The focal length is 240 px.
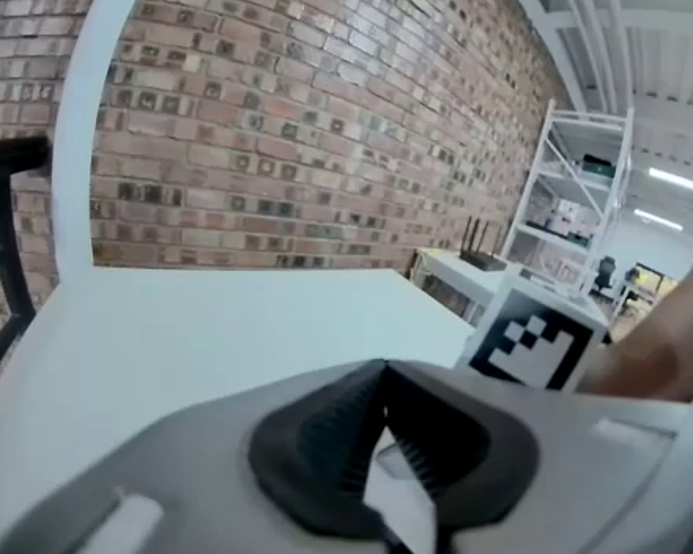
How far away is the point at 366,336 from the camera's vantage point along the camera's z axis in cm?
42.1

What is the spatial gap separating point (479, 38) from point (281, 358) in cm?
144.7

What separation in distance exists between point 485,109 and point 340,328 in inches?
49.30

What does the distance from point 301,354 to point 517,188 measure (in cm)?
174.0

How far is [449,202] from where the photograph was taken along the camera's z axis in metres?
1.065

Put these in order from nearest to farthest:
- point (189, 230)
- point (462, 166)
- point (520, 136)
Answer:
1. point (189, 230)
2. point (462, 166)
3. point (520, 136)

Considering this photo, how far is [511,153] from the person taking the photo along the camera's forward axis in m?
1.129

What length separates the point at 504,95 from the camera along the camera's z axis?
896mm

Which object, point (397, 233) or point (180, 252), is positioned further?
point (397, 233)

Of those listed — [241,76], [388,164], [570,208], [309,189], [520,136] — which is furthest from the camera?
[570,208]

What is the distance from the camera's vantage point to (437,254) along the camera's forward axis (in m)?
1.059

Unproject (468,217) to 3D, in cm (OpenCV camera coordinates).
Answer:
(68.2, -32.1, 119.3)

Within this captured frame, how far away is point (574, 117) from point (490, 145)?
37.93 inches

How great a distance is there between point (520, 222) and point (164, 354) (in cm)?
191.5

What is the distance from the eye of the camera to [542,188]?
150.0 cm

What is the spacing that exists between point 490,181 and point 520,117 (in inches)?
19.73

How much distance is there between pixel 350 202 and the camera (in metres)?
0.824

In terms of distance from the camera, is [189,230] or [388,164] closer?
[189,230]

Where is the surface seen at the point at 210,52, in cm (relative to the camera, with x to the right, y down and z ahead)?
(-37.6, -56.2, 41.5)

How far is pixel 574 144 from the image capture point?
1.222m

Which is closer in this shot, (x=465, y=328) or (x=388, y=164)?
(x=465, y=328)

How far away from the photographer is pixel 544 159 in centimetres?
123.4

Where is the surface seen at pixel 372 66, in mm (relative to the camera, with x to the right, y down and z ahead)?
(72, -694, 603)
